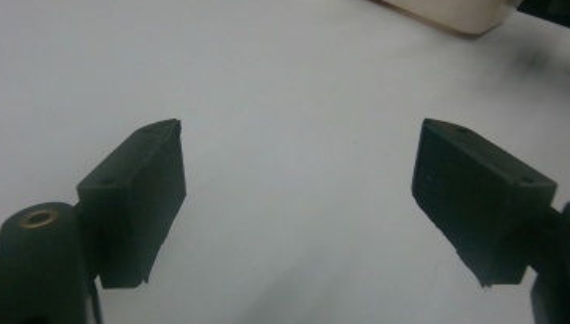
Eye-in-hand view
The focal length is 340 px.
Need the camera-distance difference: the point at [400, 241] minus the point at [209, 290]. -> 0.031 meters
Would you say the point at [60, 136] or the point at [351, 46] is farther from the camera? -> the point at [351, 46]
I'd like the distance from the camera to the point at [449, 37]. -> 0.367 meters
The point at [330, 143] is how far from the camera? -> 0.213 meters
